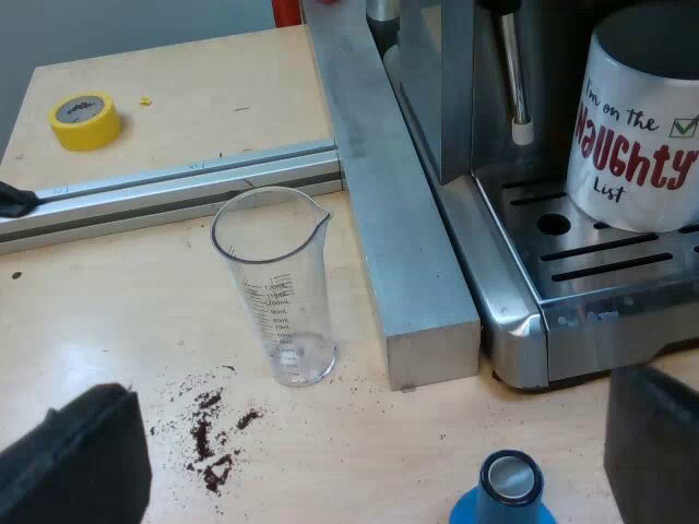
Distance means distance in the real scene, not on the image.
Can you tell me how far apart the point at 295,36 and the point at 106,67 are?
0.629ft

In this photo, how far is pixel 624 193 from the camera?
13.89 inches

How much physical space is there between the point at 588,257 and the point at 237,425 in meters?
0.215

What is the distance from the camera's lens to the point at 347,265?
1.481ft

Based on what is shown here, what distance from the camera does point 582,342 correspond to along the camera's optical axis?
1.124ft

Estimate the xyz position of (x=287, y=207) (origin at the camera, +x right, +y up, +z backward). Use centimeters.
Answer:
(-3.6, 3.6, -33.9)

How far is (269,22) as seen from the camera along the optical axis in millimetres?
794

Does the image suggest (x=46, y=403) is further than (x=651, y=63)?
Yes

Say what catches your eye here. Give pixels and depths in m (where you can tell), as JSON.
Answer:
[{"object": "white mug", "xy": [634, 142], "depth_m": 0.329}, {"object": "espresso machine", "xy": [470, 98], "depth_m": 0.380}, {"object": "blue tamper", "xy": [505, 491], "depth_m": 0.263}, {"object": "empty measuring glass", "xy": [279, 289]}, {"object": "steam wand", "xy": [516, 82], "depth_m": 0.367}, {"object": "yellow tape roll", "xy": [85, 118], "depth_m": 0.567}]

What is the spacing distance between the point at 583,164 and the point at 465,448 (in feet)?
0.546

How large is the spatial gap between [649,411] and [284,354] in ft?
0.910

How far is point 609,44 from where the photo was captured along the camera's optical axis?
0.326m

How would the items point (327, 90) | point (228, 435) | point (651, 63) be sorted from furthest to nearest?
point (327, 90), point (228, 435), point (651, 63)

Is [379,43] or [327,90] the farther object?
[379,43]

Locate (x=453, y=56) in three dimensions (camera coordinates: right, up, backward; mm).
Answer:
(52, 121, -361)

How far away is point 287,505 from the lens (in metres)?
0.338

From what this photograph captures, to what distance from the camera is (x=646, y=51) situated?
1.044 ft

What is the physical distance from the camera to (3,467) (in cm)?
8.8
